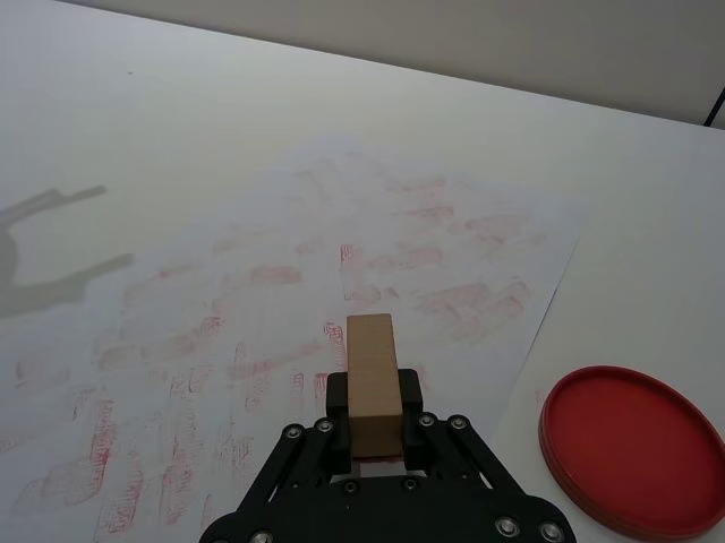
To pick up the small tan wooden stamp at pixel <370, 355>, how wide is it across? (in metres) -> Approximately 0.018 metres
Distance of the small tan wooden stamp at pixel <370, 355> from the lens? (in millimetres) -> Approximately 169 millimetres
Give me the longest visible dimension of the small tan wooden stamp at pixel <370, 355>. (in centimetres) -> Approximately 5.3 centimetres
